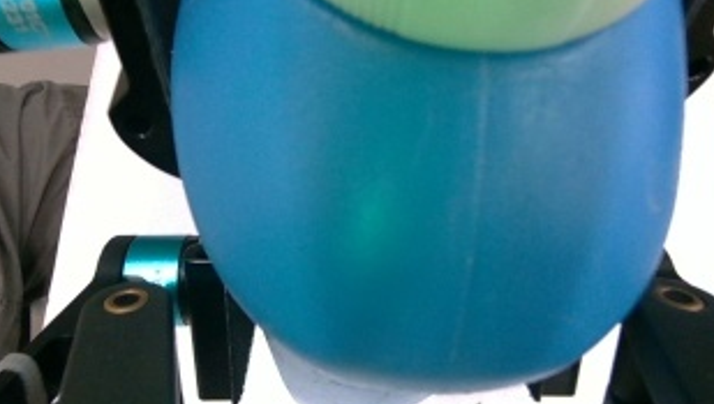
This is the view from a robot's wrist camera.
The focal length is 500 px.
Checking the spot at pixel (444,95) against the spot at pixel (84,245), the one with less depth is the spot at pixel (444,95).
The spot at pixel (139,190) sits 312 mm from the camera.
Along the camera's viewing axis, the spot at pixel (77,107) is 389 mm out.
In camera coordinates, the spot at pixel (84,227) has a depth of 300 mm.
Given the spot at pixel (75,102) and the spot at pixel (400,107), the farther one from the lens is the spot at pixel (75,102).
